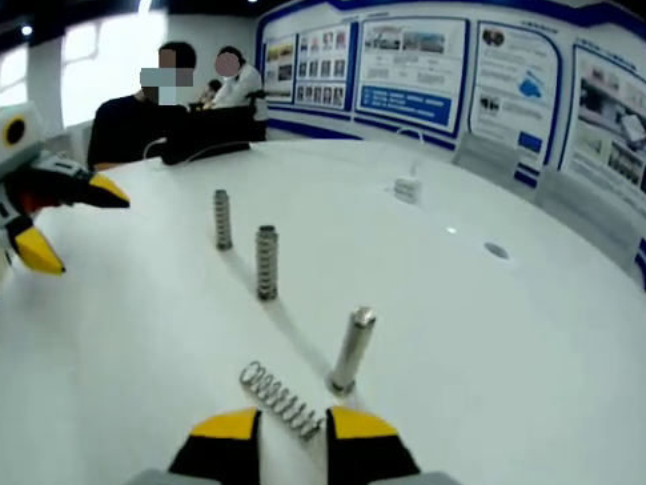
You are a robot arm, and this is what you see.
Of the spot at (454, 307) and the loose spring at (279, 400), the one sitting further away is the spot at (454, 307).
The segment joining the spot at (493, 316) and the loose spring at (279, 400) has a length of 20.2 cm.
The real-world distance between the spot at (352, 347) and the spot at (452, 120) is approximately 232.3 cm.
